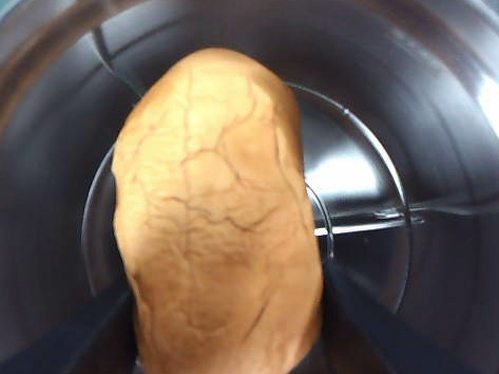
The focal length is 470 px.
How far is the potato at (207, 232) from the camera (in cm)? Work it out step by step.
True size ≈ 4.5 cm
Edge pixels: (118, 246), (312, 217)
Apparent size = √((312 − 118)² + (246 − 217)²) = 196 px
Distance from the camera = focal length × true size ÷ apparent size = 470 × 4.5 ÷ 196 = 10.8 cm
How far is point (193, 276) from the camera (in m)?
0.104
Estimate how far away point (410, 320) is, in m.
0.156
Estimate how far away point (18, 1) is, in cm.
10.9
